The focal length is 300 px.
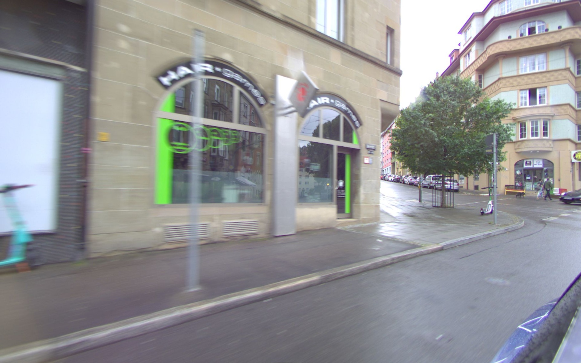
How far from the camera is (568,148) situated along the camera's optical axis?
27.5m

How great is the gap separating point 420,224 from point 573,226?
555cm

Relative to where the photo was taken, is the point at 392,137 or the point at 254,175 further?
the point at 392,137

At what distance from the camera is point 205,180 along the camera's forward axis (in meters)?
6.40

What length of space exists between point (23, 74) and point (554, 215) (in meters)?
18.7

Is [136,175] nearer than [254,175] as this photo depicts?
Yes

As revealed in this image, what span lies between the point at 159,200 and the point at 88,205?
44.7 inches

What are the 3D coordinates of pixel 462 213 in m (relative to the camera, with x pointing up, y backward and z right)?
(-1.43, -12.64, 7.42)

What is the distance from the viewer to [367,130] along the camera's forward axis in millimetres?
9702

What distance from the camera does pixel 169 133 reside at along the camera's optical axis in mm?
11469

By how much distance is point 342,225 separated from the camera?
29.0ft

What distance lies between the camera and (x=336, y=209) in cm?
871

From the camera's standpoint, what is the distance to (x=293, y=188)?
757 cm

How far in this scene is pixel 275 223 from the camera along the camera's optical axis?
7.27 m

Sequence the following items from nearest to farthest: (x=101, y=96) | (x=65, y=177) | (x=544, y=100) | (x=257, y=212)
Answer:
(x=65, y=177) → (x=101, y=96) → (x=257, y=212) → (x=544, y=100)

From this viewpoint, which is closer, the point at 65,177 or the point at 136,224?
the point at 65,177

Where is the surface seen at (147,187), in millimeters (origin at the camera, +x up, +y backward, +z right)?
(-164, -5649, -2621)

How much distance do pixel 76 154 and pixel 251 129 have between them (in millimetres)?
3434

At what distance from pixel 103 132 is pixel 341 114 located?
20.2ft

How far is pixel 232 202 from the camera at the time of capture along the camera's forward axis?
22.0 feet

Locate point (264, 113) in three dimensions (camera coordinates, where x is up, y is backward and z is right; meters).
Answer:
(1.51, -7.28, -0.54)

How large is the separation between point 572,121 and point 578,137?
2725mm

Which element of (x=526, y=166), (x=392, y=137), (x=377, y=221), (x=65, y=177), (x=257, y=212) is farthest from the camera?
(x=526, y=166)
